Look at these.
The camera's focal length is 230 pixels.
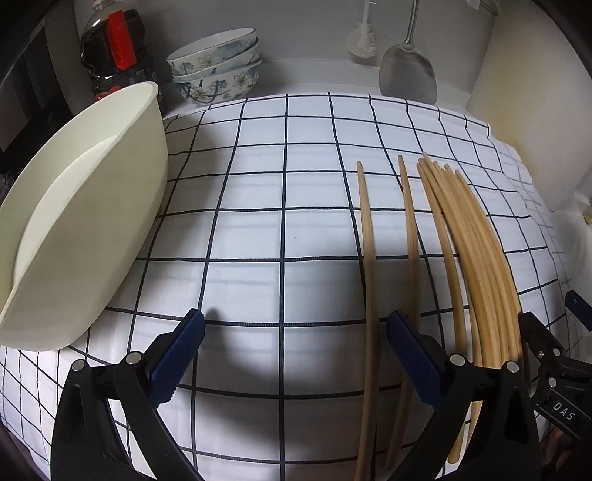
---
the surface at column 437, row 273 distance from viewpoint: 13 centimeters.
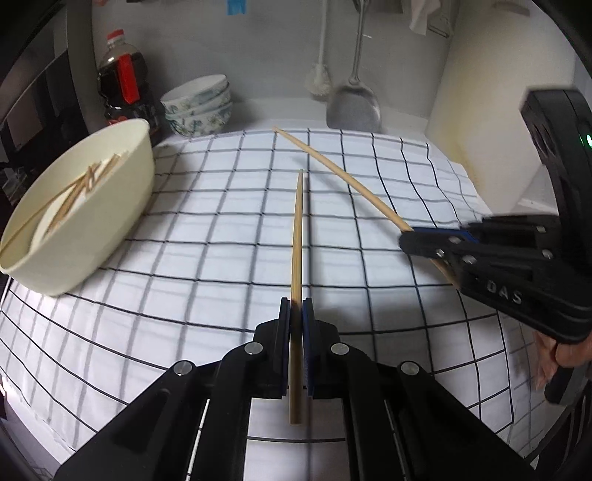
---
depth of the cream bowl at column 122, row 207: 17 centimeters.
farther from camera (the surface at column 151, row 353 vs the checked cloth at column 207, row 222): The checked cloth at column 207, row 222.
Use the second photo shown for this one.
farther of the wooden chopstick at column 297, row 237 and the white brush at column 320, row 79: The white brush.
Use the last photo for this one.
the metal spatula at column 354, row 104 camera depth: 29 centimeters.
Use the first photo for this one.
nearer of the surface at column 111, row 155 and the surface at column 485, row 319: The surface at column 111, row 155.
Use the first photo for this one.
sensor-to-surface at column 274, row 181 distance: 17 centimeters.
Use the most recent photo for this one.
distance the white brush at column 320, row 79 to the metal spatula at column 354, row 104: 9 centimeters.
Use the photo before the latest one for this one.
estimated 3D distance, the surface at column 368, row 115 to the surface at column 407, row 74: 11 centimeters.
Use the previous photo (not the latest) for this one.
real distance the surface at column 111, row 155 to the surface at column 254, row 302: 11 centimeters.
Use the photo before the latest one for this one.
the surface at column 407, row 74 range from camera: 20 centimeters.
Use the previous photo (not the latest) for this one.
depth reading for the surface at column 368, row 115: 20 centimeters.
